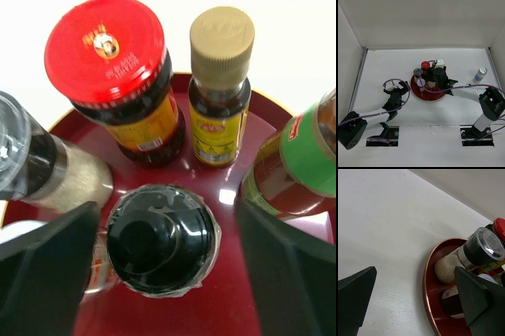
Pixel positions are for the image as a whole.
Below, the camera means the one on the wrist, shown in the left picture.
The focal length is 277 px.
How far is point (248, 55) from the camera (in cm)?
11.9
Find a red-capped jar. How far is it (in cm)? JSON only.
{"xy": [105, 43], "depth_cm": 14.2}
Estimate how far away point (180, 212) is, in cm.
12.3
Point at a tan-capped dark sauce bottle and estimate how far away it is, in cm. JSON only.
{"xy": [221, 42], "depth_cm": 11.5}
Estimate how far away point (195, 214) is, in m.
0.12
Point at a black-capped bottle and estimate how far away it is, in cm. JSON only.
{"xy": [161, 238], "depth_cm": 10.9}
